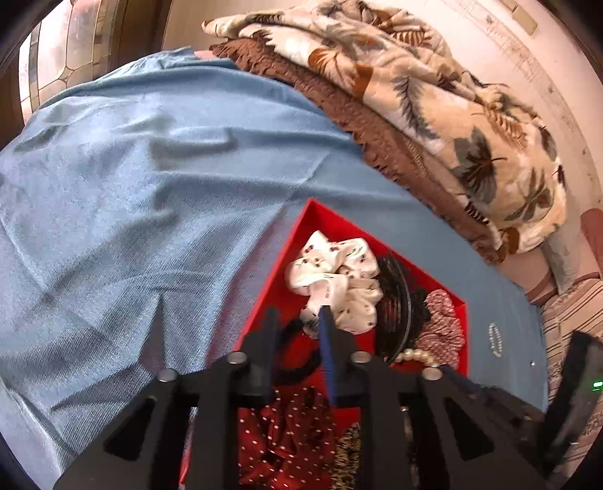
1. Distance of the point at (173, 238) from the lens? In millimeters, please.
166
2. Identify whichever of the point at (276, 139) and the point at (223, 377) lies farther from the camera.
point at (276, 139)
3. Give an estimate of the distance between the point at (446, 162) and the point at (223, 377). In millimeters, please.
419
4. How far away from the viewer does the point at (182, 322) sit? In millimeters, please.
139
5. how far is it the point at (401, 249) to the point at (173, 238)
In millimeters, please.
262
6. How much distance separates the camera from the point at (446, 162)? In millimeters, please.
315
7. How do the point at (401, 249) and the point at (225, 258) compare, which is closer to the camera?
point at (225, 258)
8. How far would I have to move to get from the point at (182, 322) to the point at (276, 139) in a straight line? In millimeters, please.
252
